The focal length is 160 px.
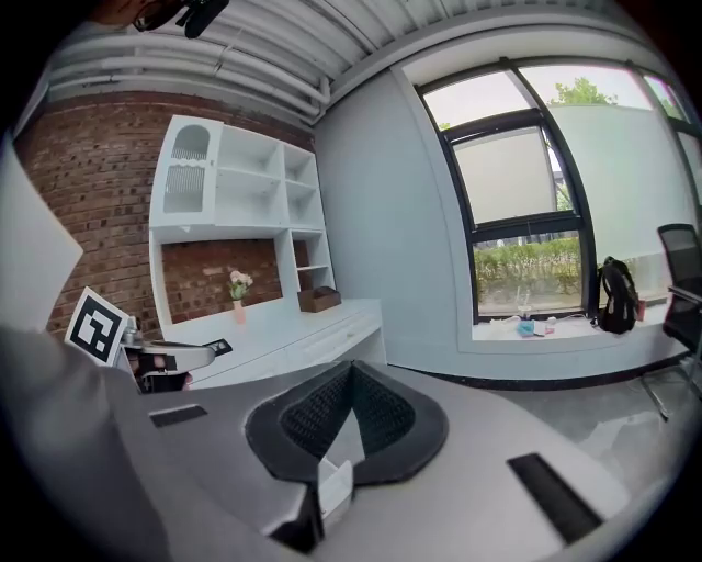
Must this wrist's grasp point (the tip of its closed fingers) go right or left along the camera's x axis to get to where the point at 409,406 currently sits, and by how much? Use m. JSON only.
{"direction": "right", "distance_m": 0.031}

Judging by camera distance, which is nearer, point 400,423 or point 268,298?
point 400,423

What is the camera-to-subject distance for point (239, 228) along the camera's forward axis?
754mm

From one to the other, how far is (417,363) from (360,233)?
3.694 ft

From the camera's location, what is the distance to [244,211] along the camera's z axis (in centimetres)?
92.6

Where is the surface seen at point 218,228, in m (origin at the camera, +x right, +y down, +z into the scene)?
(-0.661, -0.252, 0.674)

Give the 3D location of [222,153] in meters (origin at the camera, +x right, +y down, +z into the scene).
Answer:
(-0.849, -0.826, 0.756)

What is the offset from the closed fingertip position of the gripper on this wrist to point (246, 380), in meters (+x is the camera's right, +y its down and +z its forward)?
(-0.296, 0.235, 0.278)

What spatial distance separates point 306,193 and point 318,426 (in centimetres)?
135.8

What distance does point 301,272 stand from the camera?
1.253 metres

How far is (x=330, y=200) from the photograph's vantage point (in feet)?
4.749

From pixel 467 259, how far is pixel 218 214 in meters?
1.521

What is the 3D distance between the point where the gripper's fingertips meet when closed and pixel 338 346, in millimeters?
616

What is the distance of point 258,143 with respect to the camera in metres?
0.819

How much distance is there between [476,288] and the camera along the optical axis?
103.5 cm

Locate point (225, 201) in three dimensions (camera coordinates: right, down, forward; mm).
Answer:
(-786, -486, 826)

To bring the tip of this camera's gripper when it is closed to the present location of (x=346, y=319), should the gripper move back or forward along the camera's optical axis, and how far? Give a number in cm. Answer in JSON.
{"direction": "forward", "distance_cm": 62.0}

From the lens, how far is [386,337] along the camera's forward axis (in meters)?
1.295

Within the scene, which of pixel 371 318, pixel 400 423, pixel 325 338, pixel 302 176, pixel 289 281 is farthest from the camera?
pixel 302 176

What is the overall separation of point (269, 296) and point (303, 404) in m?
1.188

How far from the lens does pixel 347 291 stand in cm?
146.6

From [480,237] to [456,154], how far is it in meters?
0.718

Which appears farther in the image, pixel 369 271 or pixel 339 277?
pixel 339 277

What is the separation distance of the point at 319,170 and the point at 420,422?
6.181ft

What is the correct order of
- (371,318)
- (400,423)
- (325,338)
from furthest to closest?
(371,318) > (325,338) > (400,423)

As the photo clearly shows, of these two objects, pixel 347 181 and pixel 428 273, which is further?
pixel 347 181

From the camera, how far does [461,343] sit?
94.7cm
